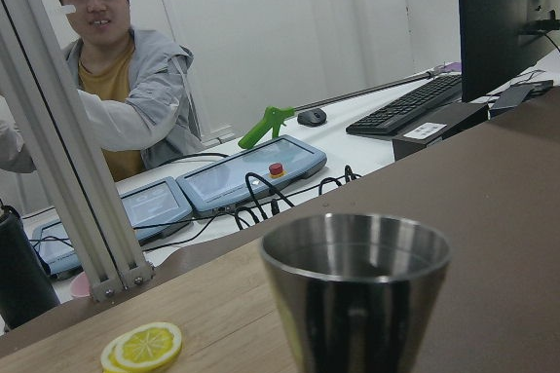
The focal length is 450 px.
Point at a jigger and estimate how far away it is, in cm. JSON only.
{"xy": [355, 279], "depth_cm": 15.4}
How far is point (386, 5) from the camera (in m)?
2.295
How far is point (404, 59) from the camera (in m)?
2.336
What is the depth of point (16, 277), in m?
0.606
